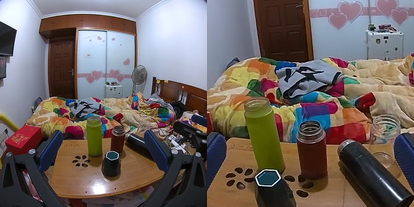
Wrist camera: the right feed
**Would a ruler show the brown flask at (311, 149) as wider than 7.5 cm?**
no

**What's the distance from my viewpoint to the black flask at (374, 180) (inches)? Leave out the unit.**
12.6

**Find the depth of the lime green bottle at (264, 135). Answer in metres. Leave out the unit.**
0.390

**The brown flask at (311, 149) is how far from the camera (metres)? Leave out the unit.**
0.380

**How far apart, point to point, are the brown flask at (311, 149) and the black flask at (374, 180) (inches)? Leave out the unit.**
5.4

